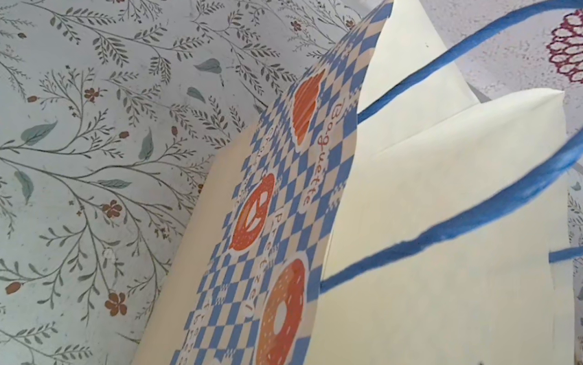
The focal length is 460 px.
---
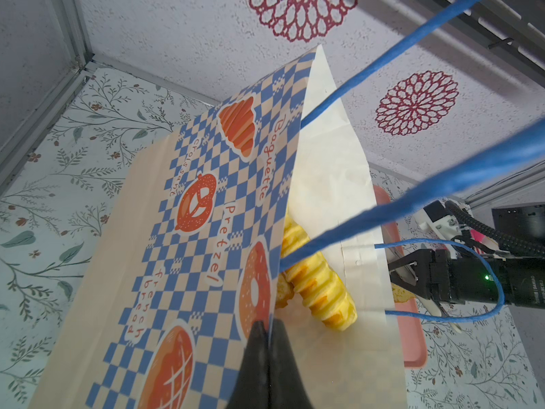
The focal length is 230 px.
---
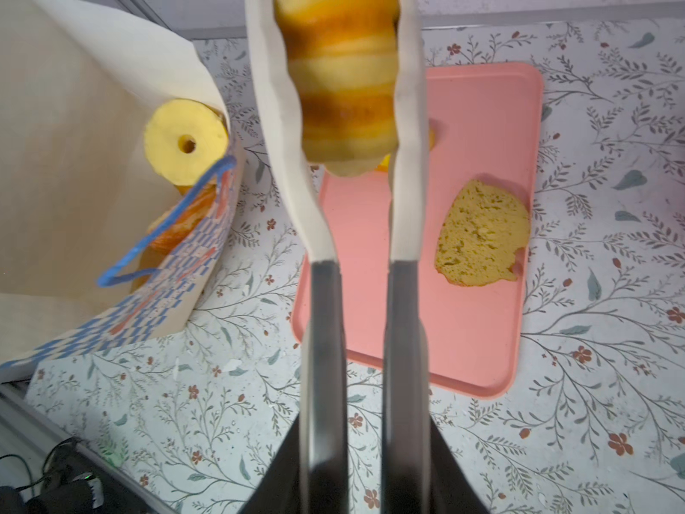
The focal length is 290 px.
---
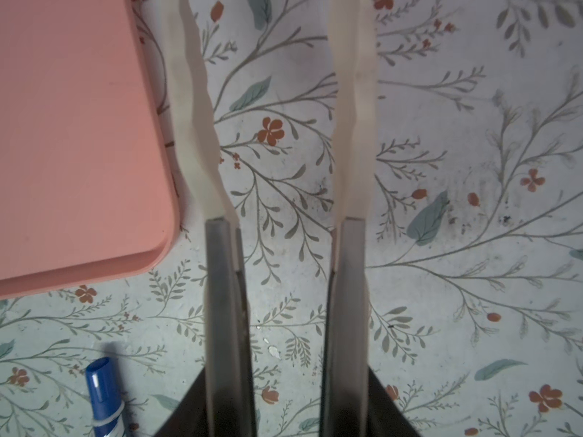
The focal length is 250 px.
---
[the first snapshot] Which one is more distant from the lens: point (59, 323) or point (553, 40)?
point (553, 40)
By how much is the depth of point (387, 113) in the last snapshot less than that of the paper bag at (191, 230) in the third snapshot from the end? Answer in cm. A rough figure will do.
2
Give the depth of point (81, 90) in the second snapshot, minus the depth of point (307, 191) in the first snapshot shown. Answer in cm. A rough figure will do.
21
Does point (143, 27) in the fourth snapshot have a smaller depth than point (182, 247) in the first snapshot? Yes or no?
Yes
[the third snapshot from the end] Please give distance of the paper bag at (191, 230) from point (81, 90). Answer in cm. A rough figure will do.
46
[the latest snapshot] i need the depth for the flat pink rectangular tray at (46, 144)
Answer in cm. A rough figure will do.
15
